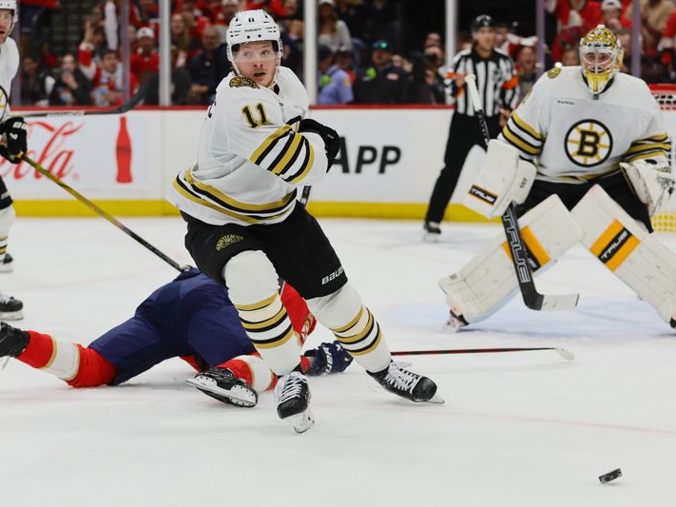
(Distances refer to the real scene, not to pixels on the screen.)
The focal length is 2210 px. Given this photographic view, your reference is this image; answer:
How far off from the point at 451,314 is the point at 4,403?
231 cm

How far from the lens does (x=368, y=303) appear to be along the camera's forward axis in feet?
27.3

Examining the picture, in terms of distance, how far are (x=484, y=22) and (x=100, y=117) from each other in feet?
11.1

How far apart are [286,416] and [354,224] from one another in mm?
8757

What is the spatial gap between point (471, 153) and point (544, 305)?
623 centimetres

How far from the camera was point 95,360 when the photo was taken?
552cm

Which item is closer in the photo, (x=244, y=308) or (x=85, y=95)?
(x=244, y=308)

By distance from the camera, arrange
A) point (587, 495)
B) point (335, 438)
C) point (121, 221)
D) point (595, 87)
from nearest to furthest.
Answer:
point (587, 495) < point (335, 438) < point (595, 87) < point (121, 221)

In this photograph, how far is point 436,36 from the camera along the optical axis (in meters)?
13.8

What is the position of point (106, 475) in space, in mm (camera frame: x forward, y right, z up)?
(4151, -436, -417)

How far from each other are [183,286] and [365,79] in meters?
8.71

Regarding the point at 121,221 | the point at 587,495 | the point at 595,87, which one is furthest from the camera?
the point at 121,221

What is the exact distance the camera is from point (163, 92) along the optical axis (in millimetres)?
14823

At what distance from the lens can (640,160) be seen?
712 centimetres

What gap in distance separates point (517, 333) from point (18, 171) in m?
7.45

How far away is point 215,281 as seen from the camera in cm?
503

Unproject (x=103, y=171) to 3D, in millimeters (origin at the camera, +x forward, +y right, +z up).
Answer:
(14213, -1513, 527)

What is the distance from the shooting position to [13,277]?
974 centimetres

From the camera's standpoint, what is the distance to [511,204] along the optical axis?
7.26 meters

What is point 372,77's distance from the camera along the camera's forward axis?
14095 millimetres

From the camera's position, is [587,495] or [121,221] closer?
[587,495]

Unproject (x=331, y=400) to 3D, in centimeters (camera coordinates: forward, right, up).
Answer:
(536, -2, -36)
